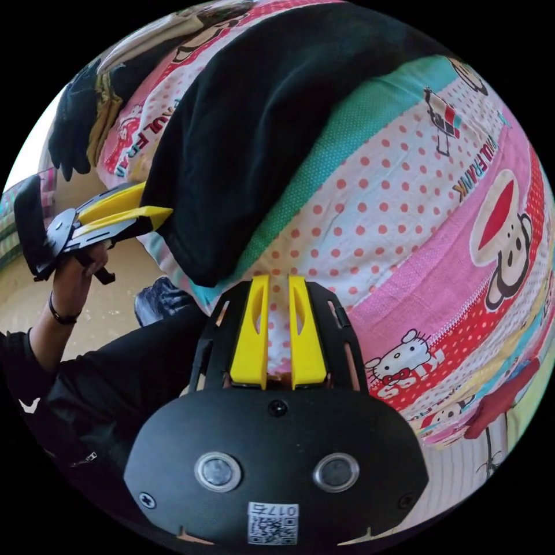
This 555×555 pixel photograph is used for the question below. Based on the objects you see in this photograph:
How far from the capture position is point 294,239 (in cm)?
14.9

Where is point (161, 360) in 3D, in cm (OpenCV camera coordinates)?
(-22.4, 14.9, 25.1)

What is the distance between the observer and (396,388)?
0.159 m

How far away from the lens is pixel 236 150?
4.01 inches

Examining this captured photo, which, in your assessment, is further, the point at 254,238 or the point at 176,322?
the point at 176,322

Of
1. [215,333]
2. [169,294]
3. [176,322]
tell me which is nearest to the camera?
[215,333]

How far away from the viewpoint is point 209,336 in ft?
0.250

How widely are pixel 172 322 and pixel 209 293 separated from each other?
246 millimetres

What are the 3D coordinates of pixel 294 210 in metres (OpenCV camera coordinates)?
(0.018, -0.067, 0.138)

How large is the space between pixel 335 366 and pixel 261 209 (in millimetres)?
121

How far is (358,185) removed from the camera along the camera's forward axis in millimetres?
112

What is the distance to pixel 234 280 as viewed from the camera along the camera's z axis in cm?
17.0

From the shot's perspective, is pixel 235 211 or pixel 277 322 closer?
pixel 235 211

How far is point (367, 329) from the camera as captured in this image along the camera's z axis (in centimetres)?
15.4

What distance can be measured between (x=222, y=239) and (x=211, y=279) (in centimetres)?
4.3

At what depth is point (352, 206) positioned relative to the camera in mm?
122

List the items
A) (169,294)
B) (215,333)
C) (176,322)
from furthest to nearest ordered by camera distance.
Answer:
(169,294)
(176,322)
(215,333)

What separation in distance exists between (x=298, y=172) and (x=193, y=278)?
0.464 feet

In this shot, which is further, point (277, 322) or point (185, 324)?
point (185, 324)

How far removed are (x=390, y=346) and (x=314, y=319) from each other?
0.462 ft

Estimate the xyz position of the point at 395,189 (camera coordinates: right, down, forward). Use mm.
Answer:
(105, -82, 103)

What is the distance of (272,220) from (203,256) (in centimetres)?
7.3

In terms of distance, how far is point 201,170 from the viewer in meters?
0.114
